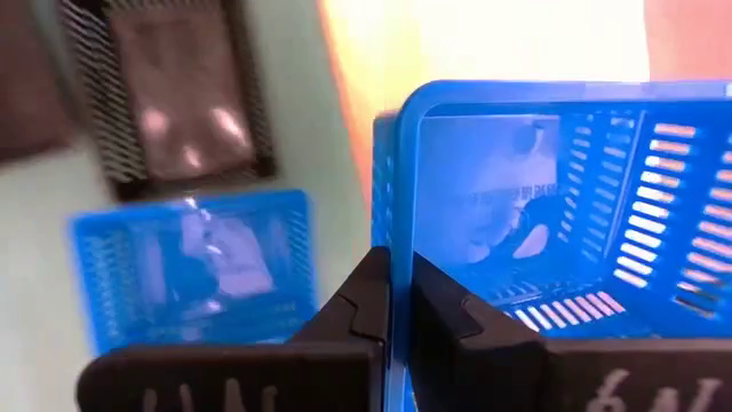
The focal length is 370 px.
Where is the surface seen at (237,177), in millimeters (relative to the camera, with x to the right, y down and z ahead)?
(-106, -24, 305)

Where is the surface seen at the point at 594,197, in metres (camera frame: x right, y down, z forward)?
(0.117, -0.005, 0.187)

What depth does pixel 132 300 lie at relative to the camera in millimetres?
283

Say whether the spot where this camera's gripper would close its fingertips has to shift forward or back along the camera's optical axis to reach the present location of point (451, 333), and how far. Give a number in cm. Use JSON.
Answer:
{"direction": "back", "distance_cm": 5.0}

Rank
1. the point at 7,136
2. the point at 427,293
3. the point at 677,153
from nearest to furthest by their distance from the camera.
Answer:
the point at 427,293, the point at 677,153, the point at 7,136

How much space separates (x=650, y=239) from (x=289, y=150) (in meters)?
0.254

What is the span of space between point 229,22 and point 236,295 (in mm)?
223

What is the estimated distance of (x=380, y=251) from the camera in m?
0.100

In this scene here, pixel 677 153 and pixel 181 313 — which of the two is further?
pixel 181 313

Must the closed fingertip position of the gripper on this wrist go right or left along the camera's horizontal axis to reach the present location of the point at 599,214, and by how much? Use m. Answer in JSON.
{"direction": "right", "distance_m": 0.110}

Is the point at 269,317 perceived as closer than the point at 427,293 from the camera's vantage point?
No

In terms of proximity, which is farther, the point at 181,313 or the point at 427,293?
the point at 181,313

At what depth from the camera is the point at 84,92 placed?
268 mm

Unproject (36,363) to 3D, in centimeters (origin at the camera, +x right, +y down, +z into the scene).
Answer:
(-25.4, 12.0, 28.2)

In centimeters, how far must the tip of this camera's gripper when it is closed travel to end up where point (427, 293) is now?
3.5

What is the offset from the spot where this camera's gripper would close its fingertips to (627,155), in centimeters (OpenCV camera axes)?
(11.8, -4.4, 7.1)

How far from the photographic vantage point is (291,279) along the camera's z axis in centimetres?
31.6

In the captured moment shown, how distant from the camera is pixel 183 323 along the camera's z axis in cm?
30.3

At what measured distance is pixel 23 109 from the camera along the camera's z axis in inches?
10.24

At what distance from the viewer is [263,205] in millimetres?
272

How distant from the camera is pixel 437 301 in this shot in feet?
0.230

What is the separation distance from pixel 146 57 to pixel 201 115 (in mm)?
56

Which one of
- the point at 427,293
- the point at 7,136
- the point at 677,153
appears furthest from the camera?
the point at 7,136

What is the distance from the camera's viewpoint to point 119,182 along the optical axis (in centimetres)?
28.3

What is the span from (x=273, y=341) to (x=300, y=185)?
0.129 metres

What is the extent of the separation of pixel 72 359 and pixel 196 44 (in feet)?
0.877

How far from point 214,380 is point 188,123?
299 mm
